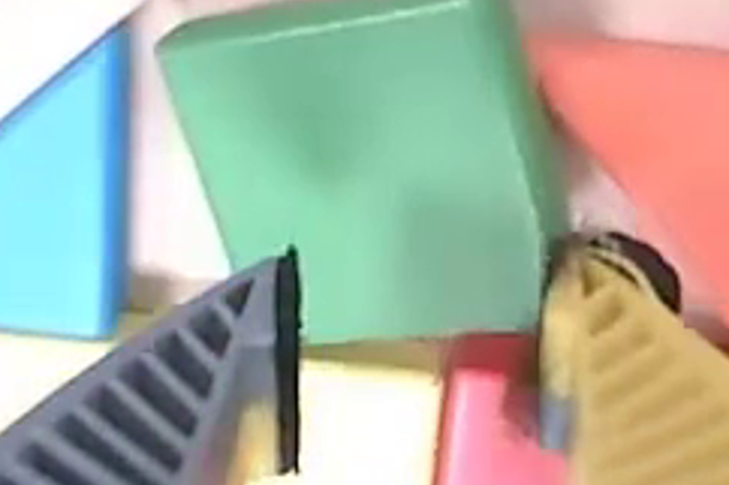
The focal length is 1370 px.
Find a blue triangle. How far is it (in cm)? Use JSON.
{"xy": [10, 245], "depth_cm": 14.0}
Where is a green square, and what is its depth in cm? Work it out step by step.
Location: (366, 125)
Edge pixels: (212, 203), (546, 136)
Apparent size = sqrt((546 - 212)^2 + (203 - 136)^2) = 341 px
Physical size: about 3.3 cm
Depth = focal length * physical size / apparent size = 1370 * 3.3 / 341 = 13.3 cm
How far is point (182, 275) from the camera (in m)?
0.15
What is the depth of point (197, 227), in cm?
14.4
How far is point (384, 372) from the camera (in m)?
0.14
